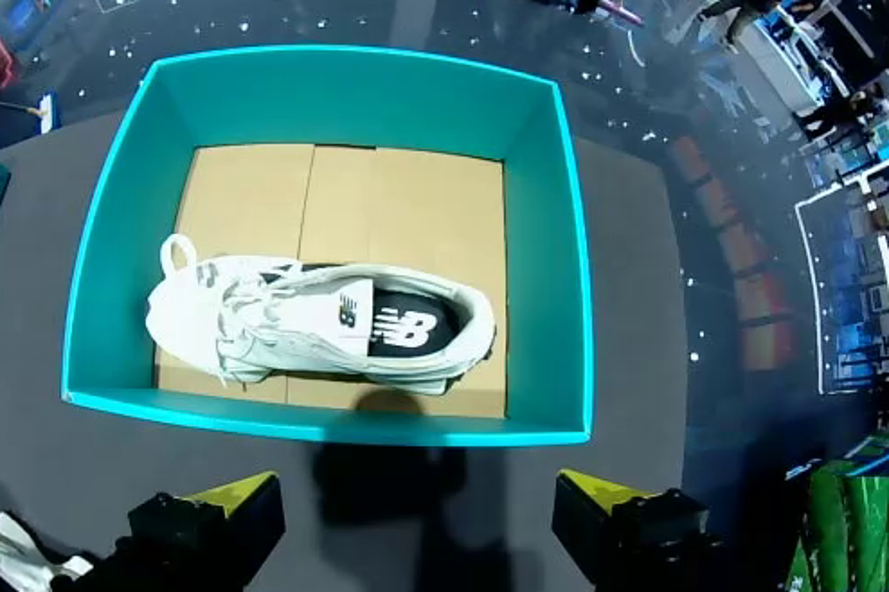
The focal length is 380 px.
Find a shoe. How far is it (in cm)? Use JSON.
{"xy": [243, 319], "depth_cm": 24.5}
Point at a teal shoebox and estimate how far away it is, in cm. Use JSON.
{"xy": [288, 94], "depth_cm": 28.4}
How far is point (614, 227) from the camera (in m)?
0.423
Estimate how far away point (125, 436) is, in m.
0.305
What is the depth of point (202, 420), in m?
0.194
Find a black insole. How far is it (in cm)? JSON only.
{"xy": [416, 324], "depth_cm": 30.5}
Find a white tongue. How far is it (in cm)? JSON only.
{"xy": [335, 310], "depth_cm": 25.4}
